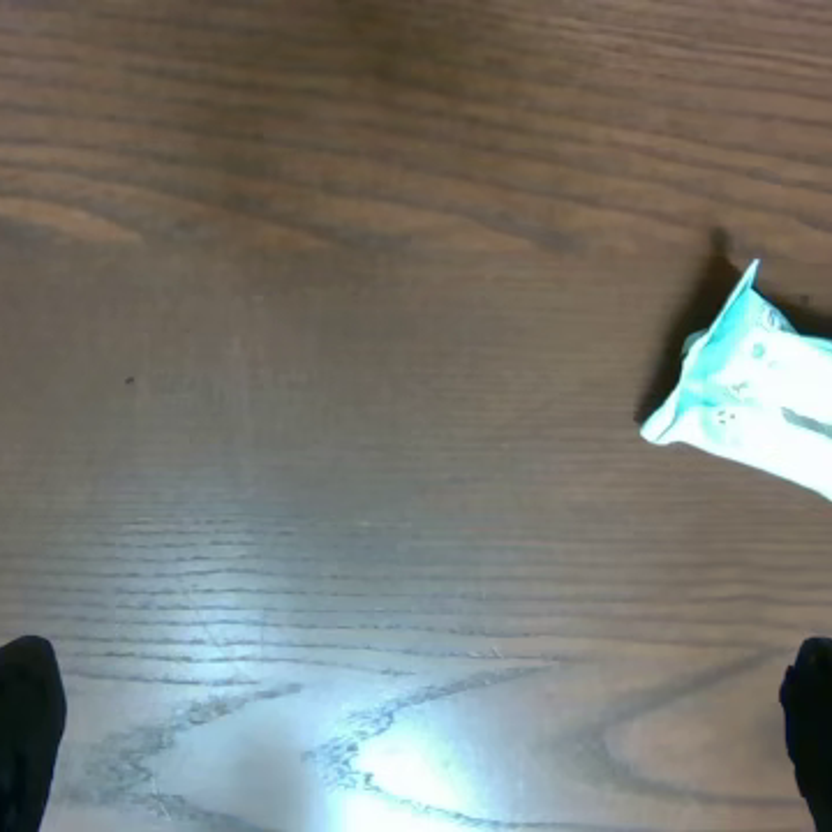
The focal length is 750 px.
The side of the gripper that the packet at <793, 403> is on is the right.
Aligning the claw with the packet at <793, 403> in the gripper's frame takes 155 mm to the right and 58 mm down.
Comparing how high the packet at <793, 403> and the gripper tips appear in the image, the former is higher.
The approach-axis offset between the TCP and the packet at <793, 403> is 208 mm.
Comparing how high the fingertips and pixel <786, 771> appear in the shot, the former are higher.
